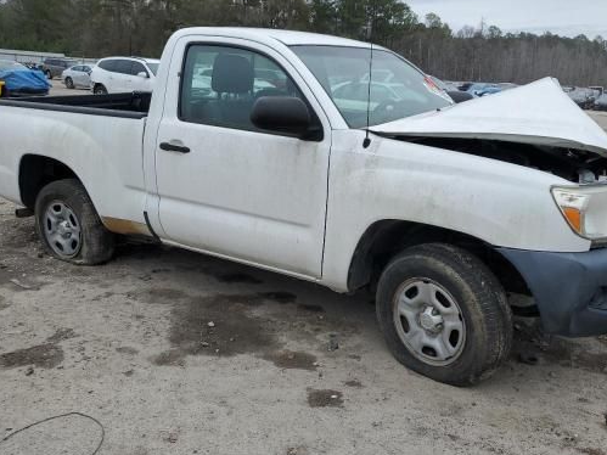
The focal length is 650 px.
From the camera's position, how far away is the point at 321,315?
4.61 meters

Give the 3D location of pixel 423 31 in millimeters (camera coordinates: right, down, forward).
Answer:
(9164, -14940, 49229)

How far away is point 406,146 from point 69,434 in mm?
2233

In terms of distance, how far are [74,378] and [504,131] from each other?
8.76 ft

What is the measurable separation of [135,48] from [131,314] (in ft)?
230

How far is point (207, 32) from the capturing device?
449cm

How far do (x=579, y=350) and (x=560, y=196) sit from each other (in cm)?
152

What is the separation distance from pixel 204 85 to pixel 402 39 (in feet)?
54.1

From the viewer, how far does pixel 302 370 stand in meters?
3.79

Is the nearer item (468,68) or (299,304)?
(299,304)

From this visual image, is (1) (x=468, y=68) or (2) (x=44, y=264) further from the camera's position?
(1) (x=468, y=68)

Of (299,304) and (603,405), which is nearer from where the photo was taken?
(603,405)

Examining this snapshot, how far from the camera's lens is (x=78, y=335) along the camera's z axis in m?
4.19

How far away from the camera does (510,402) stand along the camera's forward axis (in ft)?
11.4

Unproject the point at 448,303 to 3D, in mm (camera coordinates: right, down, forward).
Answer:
(787, 414, 3502)

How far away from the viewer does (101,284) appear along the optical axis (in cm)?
515

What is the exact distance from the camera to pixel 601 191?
127 inches

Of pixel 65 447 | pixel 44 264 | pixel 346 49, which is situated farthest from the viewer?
pixel 44 264

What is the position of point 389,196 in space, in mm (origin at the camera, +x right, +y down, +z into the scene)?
(471, -169, 3528)

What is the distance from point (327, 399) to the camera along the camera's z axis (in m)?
3.46

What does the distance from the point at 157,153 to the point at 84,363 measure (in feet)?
5.02

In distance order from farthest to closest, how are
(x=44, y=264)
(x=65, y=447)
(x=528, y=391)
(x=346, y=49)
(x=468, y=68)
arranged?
(x=468, y=68), (x=44, y=264), (x=346, y=49), (x=528, y=391), (x=65, y=447)

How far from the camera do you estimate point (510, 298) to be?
3916 millimetres
